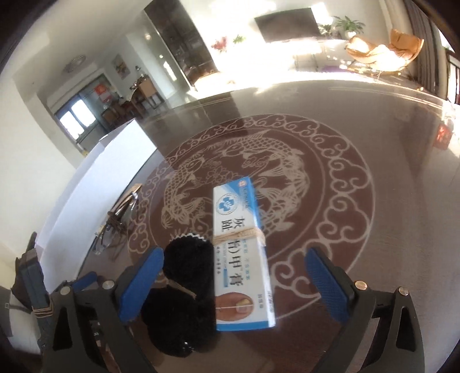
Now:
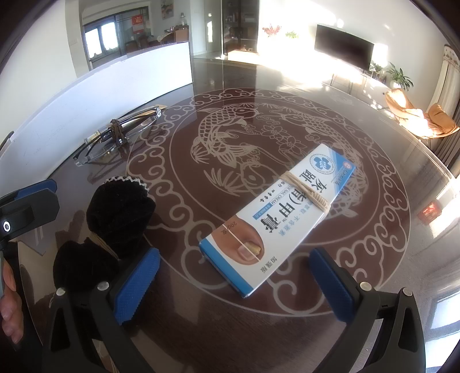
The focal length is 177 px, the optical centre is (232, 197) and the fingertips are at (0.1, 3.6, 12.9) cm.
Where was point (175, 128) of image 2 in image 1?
[149, 203]
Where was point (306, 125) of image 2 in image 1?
[244, 151]
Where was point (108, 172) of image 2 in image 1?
[121, 251]
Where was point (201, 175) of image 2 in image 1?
[169, 238]
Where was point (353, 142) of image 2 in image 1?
[294, 141]
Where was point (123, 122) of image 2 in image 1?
[115, 211]
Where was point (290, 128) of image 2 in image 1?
[229, 163]
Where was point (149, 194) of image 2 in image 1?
[144, 261]
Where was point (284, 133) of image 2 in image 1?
[223, 172]
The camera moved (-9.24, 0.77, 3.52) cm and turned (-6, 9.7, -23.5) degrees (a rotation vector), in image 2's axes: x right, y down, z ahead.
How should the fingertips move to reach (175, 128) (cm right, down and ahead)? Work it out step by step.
Same point in image 1: (149, 203)
Lens distortion: too large to triangulate
Depth ≈ 20.3 cm
Right of the camera ≈ -7.2 cm
Down from the camera ≈ -8.6 cm
Offset = (right, down, depth) - fingertips = (-7.2, -8.6, 20.3) - (0.1, 3.6, 12.9) = (-7.3, -12.2, 7.4) cm
Between the fingers? no
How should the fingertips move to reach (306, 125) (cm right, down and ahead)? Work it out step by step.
Same point in image 1: (244, 151)
Lens distortion: too large to triangulate
Depth ≈ 20.9 cm
Right of the camera ≈ 9.8 cm
Down from the camera ≈ -9.6 cm
Offset = (right, down, depth) - fingertips = (9.8, -9.6, 20.9) - (0.1, 3.6, 12.9) = (9.7, -13.2, 8.0) cm
Between the fingers? no
